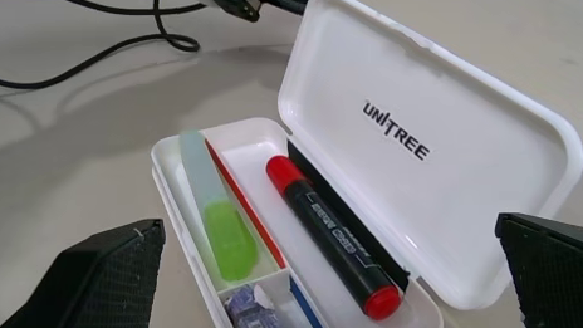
The breadth of the red marker at <363, 277> is about 16 mm.
